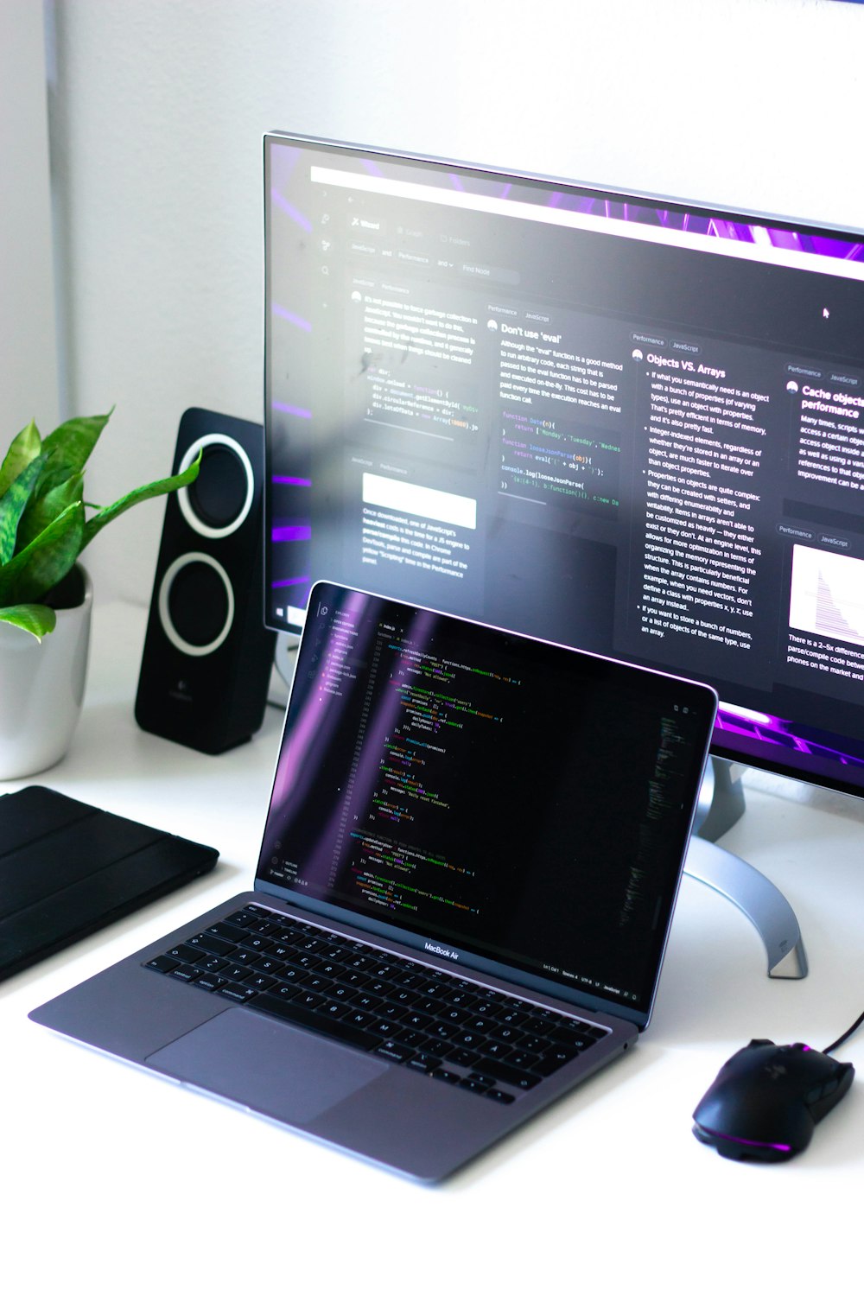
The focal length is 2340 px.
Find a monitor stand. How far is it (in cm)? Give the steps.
Position in the image: (741, 873)
Endpoints: (708, 766), (793, 979)
Span in pixels = sqrt((793 - 708)^2 + (979 - 766)^2) = 229 px
True span: about 15.2 cm
Depth = focal length * true span / span in pixels = 2340 * 15.2 / 229 = 155.3 cm
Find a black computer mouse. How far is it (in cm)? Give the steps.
Position in the image: (770, 1101)
Endpoints: (697, 1137), (850, 1062)
Span in pixels = sqrt((850 - 697)^2 + (1137 - 1062)^2) = 170 px
True span: about 9.5 cm
Depth = focal length * true span / span in pixels = 2340 * 9.5 / 170 = 130.8 cm
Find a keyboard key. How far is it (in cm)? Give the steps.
Position in the image: (315, 1021)
Endpoints: (253, 1000), (378, 1044)
Span in pixels = sqrt((378 - 253)^2 + (1044 - 1000)^2) = 133 px
True span: about 7.8 cm
Depth = focal length * true span / span in pixels = 2340 * 7.8 / 133 = 137.2 cm
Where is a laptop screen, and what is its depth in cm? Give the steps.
Position in the image: (486, 795)
Endpoints: (292, 702), (676, 888)
Span in pixels = sqrt((676 - 292)^2 + (888 - 702)^2) = 427 px
True span: about 26.5 cm
Depth = focal length * true span / span in pixels = 2340 * 26.5 / 427 = 145.2 cm
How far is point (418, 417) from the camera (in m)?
1.579
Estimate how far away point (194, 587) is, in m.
1.763
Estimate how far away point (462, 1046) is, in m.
1.361
